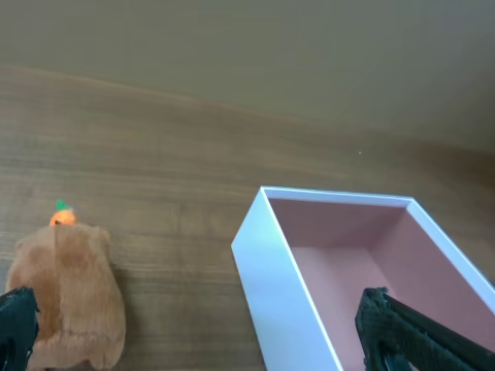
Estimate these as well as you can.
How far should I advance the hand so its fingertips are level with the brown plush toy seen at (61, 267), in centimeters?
9.2 centimetres
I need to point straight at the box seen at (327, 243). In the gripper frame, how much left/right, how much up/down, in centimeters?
right 15.3 centimetres and down 16.3 centimetres
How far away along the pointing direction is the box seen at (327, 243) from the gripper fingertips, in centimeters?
25.4 centimetres
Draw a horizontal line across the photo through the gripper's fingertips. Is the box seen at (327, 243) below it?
no
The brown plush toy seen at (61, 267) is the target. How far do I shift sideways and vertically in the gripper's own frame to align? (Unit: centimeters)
left 8.4 centimetres and down 6.4 centimetres
